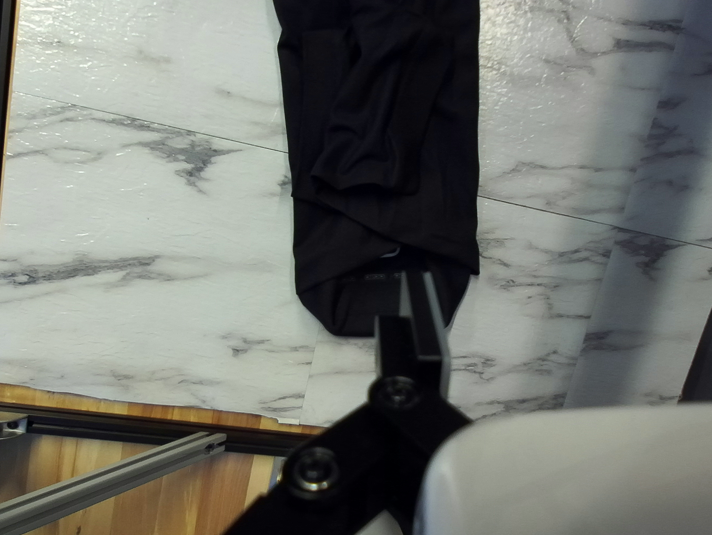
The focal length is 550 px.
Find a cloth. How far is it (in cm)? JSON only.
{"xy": [377, 52], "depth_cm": 47.8}
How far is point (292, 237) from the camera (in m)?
0.55
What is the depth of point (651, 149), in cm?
59.9
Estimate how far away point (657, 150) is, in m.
0.60
